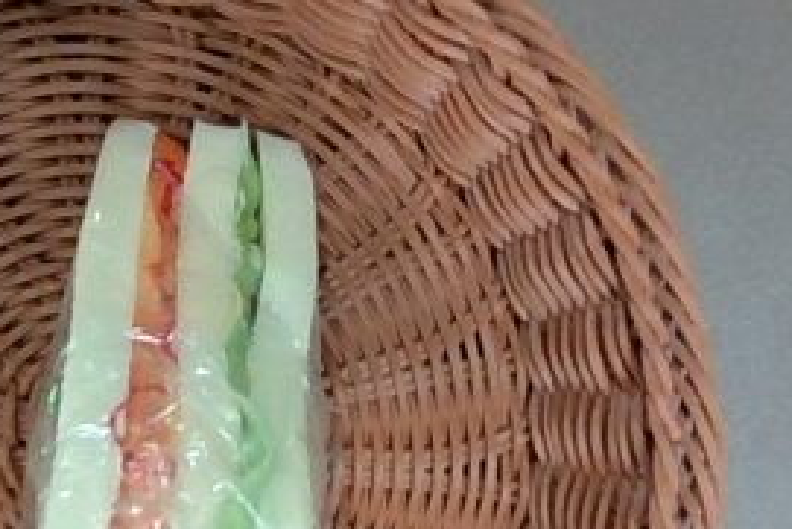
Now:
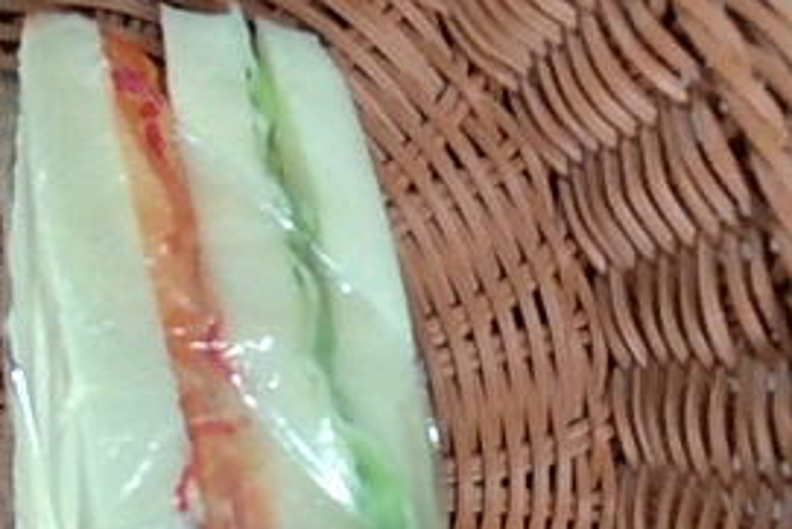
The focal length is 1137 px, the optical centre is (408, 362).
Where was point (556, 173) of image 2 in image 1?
[495, 248]
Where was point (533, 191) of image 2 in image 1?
[478, 260]
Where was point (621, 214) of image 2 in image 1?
[536, 282]
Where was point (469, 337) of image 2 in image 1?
[426, 363]
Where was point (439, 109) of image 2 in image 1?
[413, 199]
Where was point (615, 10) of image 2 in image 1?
[531, 148]
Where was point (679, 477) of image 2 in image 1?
[572, 472]
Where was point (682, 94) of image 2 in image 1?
[575, 208]
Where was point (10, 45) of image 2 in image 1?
[103, 138]
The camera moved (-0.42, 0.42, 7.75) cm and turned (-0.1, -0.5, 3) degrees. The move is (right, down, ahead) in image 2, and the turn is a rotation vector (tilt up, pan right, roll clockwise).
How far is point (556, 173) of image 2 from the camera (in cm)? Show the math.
Match in image 1: (495, 248)
Lens distortion: small
Corrected for the turn = (495, 248) rotated by (0.1, 0.5, -3) degrees = (499, 241)
Disparity in y = 241 − 173 = 68 px
Pixels from centre = 241 − 362 = -121 px
Depth = (focal length × move down − pixels from centre × move ahead) / disparity = (1137 × 0.42 − (-121) × 7.75) / 68 = (477.54 − (-937.75)) / 68 = 1415.29 / 68 = 20.8 cm
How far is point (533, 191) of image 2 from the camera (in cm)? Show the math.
Match in image 1: (478, 260)
Lens distortion: small
Corrected for the turn = (478, 260) rotated by (0.1, 0.5, -3) degrees = (482, 254)
Disparity in y = 254 − 191 = 63 px
Pixels from centre = 254 − 362 = -108 px
Depth = (focal length × move down − pixels from centre × move ahead) / disparity = (1137 × 0.42 − (-108) × 7.75) / 63 = (477.54 − (-837)) / 63 = 1314.54 / 63 = 20.9 cm
